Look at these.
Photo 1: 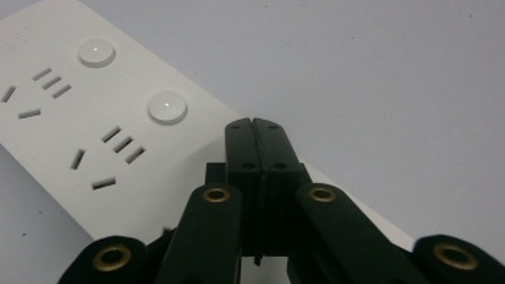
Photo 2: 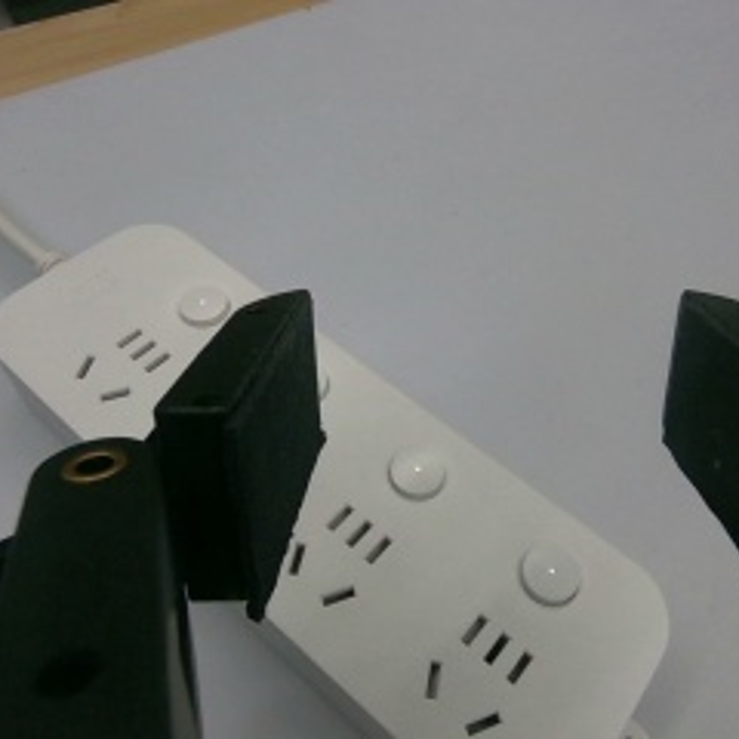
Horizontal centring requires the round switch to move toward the left.
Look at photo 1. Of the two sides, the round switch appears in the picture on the left.
